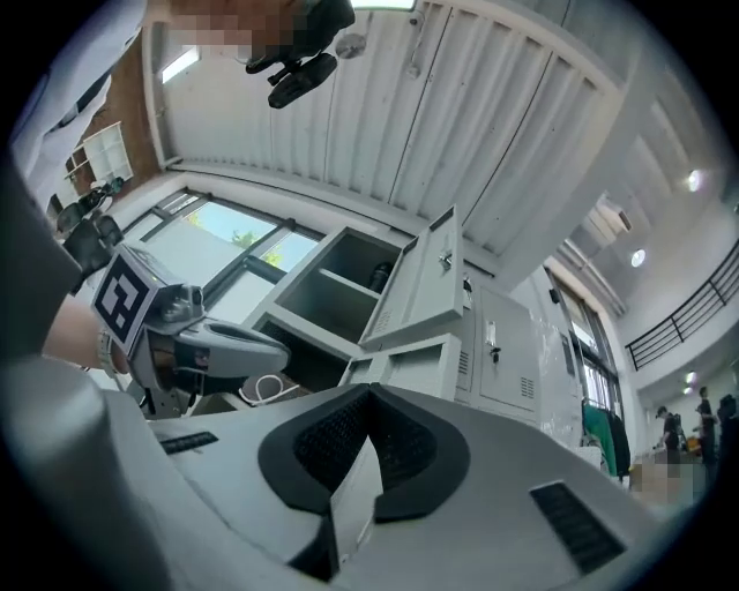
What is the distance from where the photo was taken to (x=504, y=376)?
1.345 ft

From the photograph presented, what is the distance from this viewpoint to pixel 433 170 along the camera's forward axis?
120.6 centimetres

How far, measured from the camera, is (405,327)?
28.4cm

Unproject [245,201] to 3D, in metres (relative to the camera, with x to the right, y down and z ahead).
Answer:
(-1.541, -1.164, 1.752)

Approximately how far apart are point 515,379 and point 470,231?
56.40 inches

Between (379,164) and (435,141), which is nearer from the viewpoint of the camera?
(435,141)

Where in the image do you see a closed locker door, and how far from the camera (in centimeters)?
(509, 359), 44.8 centimeters

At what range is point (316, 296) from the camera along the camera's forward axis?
660 mm

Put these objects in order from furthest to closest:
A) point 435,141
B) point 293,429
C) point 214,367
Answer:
point 435,141, point 214,367, point 293,429

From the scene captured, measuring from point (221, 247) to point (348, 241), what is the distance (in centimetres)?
158.6

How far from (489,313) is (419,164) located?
4.339ft

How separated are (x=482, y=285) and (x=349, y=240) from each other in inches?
22.25

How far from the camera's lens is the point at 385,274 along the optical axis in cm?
66.6

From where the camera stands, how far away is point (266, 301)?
40.6 centimetres

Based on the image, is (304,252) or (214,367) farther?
(304,252)

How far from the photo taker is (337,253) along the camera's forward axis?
0.67m

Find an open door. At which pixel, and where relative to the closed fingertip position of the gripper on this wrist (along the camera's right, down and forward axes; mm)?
(428, 283), offset (126, -76, 231)

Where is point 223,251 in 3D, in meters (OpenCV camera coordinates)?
(-1.422, -0.428, 1.387)

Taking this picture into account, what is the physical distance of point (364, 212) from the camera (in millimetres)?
1519
